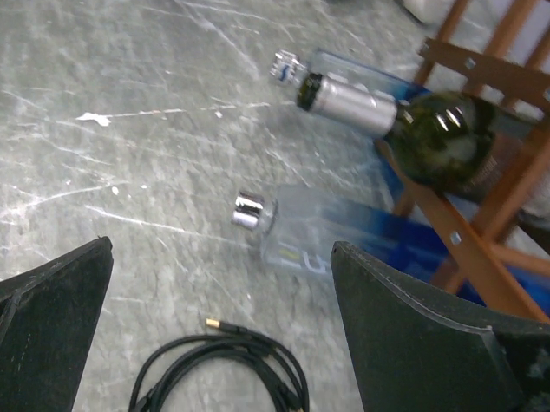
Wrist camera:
1. Would a person facing the camera need to reach to their left to get the wine bottle located at 453,136?
yes
2. Rotate the picture 90 degrees clockwise: which edge, bottom or top, is the wine rack located at 474,238 now closer to?
bottom
